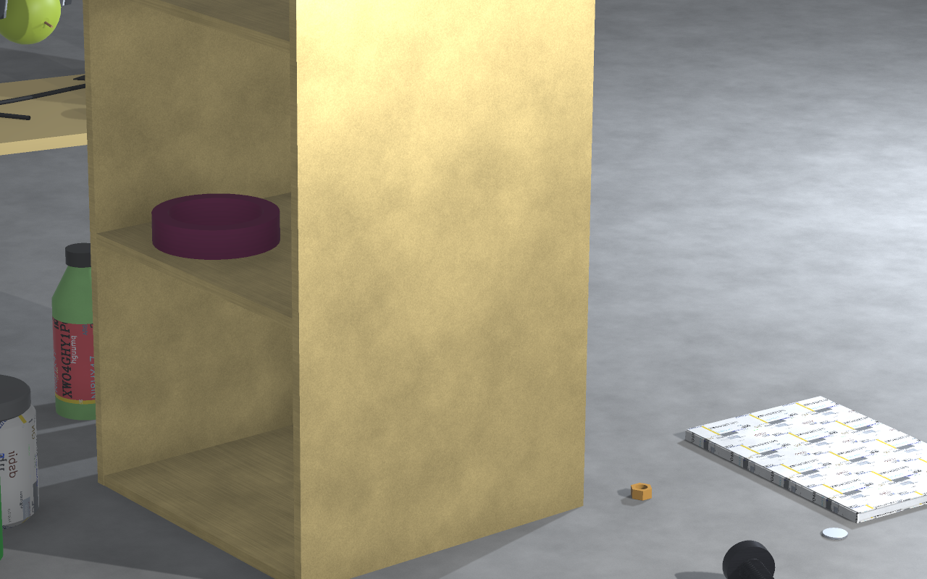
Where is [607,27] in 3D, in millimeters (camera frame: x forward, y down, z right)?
(4033, -355, 194)

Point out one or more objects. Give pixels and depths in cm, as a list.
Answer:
- nut [641,491]: 243.2 cm

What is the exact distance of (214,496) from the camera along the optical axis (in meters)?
2.411

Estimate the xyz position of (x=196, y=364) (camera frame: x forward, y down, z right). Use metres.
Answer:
(2.485, 0.062, -0.222)

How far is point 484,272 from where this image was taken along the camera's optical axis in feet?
7.510

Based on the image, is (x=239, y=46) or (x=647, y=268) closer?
(x=239, y=46)

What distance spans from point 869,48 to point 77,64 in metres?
1.035

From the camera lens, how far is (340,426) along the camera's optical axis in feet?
7.333

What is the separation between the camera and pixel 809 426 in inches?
101.29

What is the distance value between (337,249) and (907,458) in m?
0.587

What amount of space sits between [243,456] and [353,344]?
1.012 feet

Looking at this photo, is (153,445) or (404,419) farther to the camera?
(153,445)

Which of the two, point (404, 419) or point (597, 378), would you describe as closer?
point (404, 419)

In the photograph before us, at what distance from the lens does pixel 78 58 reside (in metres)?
3.840

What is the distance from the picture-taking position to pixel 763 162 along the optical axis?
3.401 meters

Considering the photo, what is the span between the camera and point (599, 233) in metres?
3.135

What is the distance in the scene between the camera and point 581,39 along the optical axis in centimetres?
229.2

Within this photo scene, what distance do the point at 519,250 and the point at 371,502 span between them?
22.6 cm
